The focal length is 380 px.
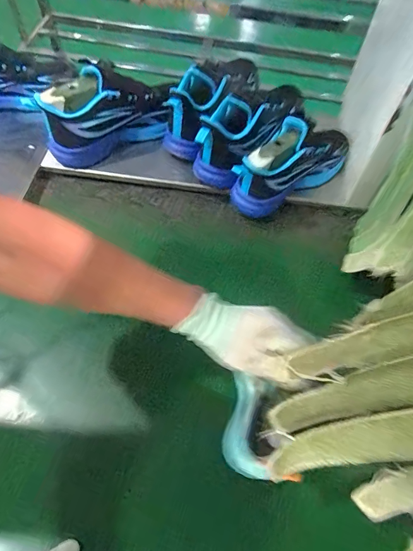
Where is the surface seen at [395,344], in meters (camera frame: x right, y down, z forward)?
(0.179, 0.065, 0.358)

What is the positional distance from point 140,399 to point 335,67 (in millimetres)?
1002

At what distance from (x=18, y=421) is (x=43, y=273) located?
0.249 metres

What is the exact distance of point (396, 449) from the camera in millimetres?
320

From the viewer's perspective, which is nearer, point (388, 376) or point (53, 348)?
point (388, 376)

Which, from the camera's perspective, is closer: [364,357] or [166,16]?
[364,357]

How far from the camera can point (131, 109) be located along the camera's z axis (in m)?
0.628

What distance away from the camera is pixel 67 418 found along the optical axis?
19.35 inches

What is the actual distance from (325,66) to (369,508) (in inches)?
41.38

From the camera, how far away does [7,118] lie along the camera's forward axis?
2.362 feet

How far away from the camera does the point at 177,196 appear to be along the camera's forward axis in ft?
2.218

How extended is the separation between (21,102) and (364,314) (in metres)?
0.692

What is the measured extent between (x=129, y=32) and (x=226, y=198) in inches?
28.58

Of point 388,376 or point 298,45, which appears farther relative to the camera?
point 298,45

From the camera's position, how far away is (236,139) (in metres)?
0.590

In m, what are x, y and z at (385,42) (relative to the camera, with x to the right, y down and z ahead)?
(0.403, -0.524, 0.854)

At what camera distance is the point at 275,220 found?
2.157ft

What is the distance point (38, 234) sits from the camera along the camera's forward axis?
334mm

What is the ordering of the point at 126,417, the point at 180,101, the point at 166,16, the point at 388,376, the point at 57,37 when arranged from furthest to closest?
the point at 166,16, the point at 57,37, the point at 180,101, the point at 126,417, the point at 388,376

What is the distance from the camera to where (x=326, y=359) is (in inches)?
15.24

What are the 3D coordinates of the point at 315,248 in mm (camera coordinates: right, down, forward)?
(183, -45, 637)

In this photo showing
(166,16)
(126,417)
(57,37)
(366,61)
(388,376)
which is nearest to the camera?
(388,376)

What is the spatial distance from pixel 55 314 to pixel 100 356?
3.47 inches
